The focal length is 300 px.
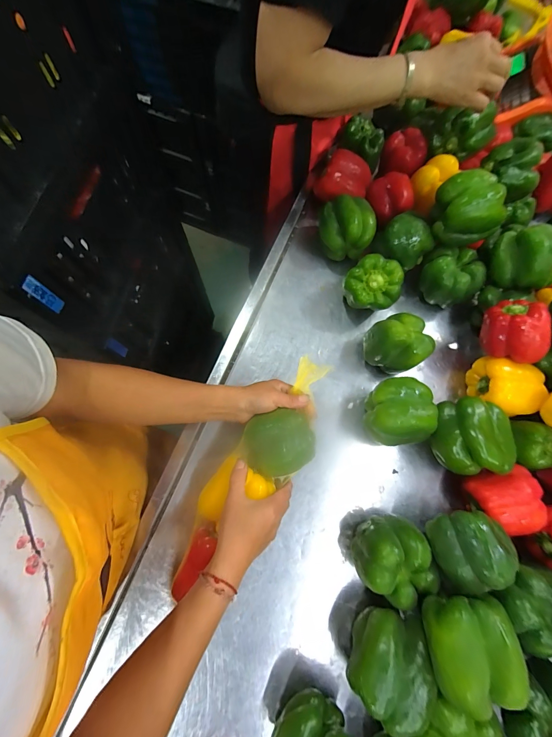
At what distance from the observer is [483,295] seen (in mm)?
529

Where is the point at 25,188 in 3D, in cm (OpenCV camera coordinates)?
(-29.6, -21.3, 34.7)

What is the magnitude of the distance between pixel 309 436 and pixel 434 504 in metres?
0.242

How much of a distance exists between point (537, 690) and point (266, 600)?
0.329 meters

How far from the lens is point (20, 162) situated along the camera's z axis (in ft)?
1.114

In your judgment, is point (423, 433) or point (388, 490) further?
point (388, 490)

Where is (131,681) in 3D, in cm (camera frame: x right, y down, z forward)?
(-13.0, 28.1, 27.9)

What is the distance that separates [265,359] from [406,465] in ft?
0.957

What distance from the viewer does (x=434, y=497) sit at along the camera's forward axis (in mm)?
491

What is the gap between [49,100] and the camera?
1.171 ft

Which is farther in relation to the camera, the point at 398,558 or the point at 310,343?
the point at 310,343

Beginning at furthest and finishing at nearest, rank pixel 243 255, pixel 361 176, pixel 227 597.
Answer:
pixel 243 255 > pixel 361 176 > pixel 227 597

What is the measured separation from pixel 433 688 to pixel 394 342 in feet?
1.352

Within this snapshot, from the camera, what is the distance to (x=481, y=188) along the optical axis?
45.2 centimetres

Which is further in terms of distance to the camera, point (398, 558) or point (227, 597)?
point (398, 558)

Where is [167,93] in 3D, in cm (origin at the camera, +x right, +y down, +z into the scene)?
(-34.5, -87.3, 93.0)

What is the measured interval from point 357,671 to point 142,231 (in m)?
0.780

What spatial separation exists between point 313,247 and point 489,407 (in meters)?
0.406

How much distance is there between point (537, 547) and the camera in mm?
464

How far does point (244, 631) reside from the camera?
0.433 meters

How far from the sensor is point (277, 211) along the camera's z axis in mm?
711

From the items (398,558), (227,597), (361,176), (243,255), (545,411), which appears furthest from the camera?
(243,255)

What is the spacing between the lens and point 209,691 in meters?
0.412
